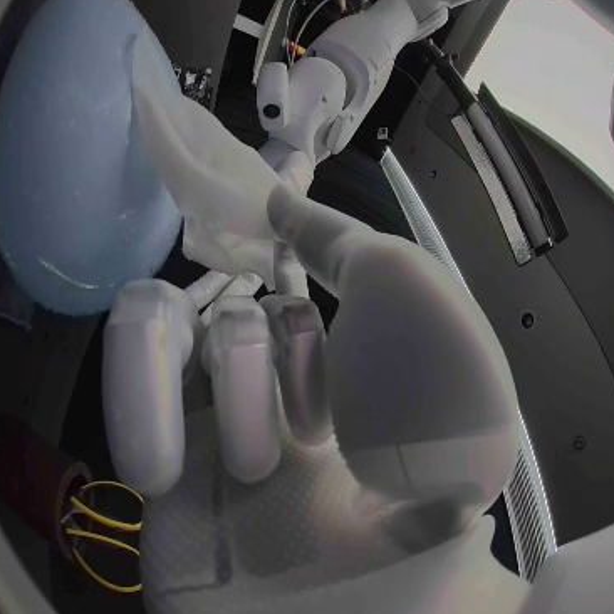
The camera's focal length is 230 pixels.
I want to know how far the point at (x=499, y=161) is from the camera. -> Looks like 35.7 centimetres.
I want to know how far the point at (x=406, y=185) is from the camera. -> Looks like 200.4 centimetres.
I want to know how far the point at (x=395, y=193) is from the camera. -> Looks like 215.7 centimetres.
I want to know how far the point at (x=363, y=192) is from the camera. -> Looks like 176.3 centimetres.
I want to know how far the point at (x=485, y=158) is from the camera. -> Looks like 38.2 centimetres.
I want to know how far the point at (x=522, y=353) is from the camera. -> Looks like 92.3 centimetres.
